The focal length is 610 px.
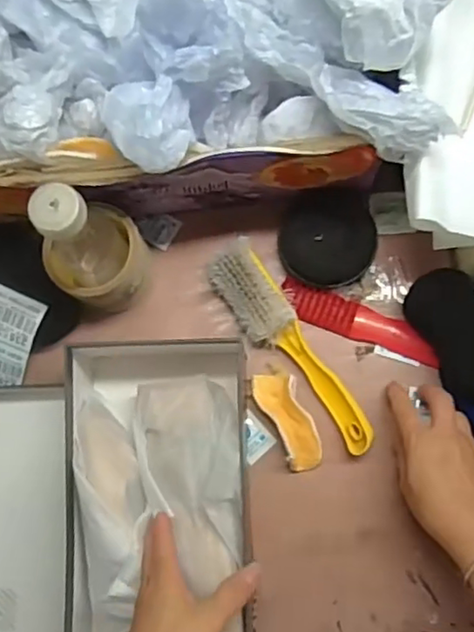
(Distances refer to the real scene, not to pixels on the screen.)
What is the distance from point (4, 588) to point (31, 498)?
88 mm

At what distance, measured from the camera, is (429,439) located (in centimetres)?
51.2

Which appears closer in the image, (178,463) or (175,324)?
(178,463)

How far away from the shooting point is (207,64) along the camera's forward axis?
45.6 centimetres

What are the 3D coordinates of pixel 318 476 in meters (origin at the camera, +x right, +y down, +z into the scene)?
(0.077, 0.152, 0.576)

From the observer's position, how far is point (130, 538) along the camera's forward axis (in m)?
0.501

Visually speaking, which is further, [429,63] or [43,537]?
[43,537]

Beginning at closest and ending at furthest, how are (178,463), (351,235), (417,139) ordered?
1. (417,139)
2. (178,463)
3. (351,235)

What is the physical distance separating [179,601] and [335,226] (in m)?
0.352

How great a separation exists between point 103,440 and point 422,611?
0.328 meters

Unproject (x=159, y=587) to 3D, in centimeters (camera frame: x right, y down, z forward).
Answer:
(-5.5, 19.4, 42.7)

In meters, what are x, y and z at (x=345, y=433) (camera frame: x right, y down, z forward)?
(0.101, 0.110, 0.572)

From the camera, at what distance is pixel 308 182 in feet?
1.871

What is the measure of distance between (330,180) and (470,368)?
0.703 ft

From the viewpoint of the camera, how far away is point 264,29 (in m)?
0.486

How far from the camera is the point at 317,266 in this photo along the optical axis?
0.590 meters

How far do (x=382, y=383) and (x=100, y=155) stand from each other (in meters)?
0.332

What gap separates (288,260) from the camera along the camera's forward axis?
0.599 meters

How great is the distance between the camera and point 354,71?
487 millimetres

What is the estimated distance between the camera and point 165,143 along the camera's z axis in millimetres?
458

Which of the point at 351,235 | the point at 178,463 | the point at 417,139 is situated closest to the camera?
the point at 417,139

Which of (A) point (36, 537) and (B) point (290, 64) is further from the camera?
(A) point (36, 537)

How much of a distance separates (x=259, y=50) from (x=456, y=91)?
17.7cm
